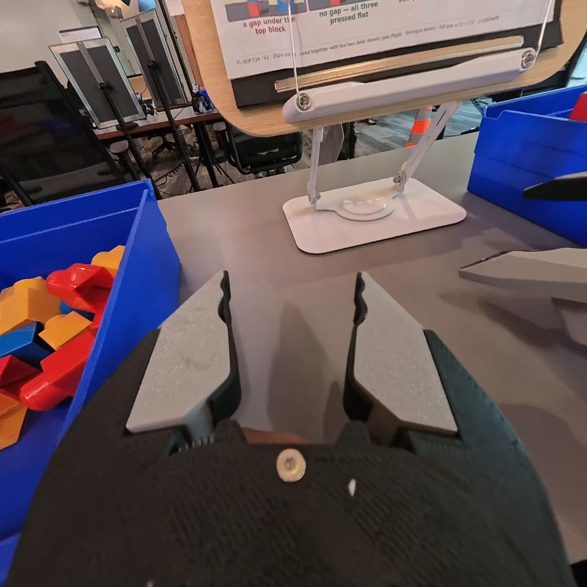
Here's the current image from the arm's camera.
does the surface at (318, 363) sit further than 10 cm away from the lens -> Yes
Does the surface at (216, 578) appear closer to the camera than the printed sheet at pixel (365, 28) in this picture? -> Yes
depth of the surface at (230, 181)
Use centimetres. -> It's about 275.6 cm away.
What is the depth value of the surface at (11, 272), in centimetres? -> Somewhere near 28.2 cm.
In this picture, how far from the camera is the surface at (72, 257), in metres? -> It's about 0.290 m away.
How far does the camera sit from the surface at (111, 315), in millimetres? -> It's 121 mm away.
